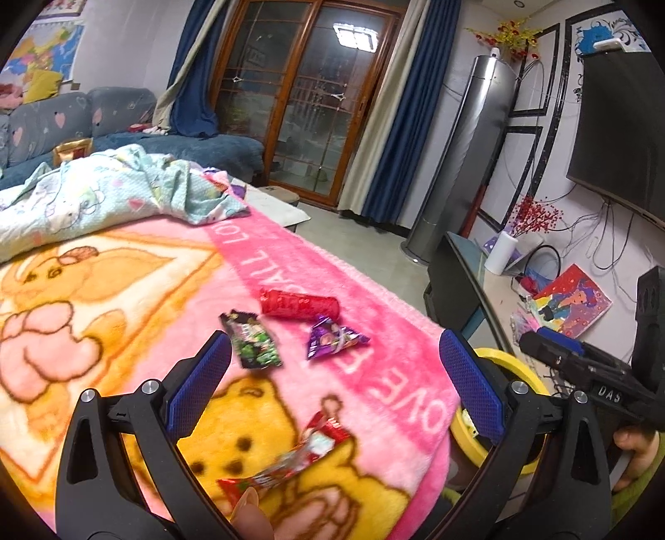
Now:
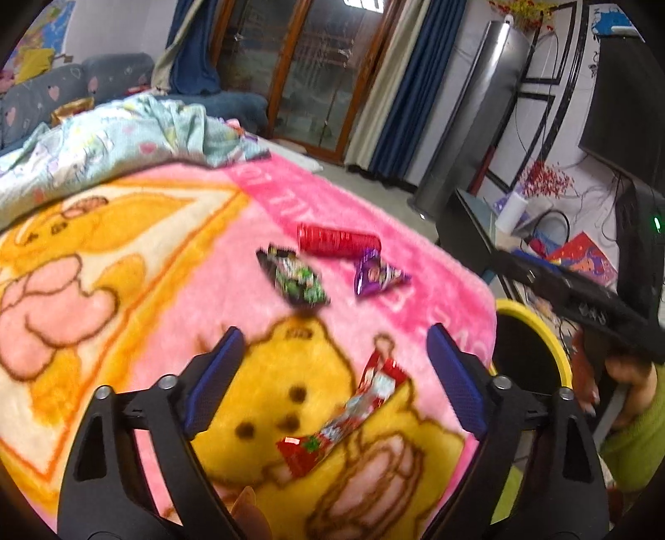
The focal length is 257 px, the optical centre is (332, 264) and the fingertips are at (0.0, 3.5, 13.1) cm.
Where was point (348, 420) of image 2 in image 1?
[280, 471]
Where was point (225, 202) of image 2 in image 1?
[200, 262]
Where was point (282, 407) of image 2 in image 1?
[230, 453]
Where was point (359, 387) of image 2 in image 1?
[299, 443]
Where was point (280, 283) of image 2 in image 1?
[236, 346]
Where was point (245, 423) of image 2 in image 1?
[197, 462]
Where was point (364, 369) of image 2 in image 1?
[305, 428]
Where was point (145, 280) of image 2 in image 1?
[125, 334]
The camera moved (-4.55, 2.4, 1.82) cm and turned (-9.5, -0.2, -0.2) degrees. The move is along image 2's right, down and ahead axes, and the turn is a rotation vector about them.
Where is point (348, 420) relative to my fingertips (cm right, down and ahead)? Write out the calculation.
In image 1: (280, 471)
Lens distortion: too large to triangulate
Depth by eye ~ 13.4 cm
Right of the camera ~ 1.0 cm
Down from the camera ~ 9.4 cm
Offset = (right, down, depth) - fingertips = (1.0, 9.4, 13.4) - (0.0, 3.5, 13.1) = (1.0, 5.9, 0.3) cm
Between the fingers? no
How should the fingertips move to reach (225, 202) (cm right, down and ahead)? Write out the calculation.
In image 1: (200, 262)
Lens distortion: too large to triangulate
Depth by eye ~ 30.8 cm
Right of the camera ~ -14.0 cm
Down from the camera ~ -8.2 cm
Offset = (right, down, depth) - fingertips = (-14.0, -8.2, 30.8) - (0.0, 3.5, 13.1) = (-14.0, -11.7, 17.7) cm
Between the fingers? no
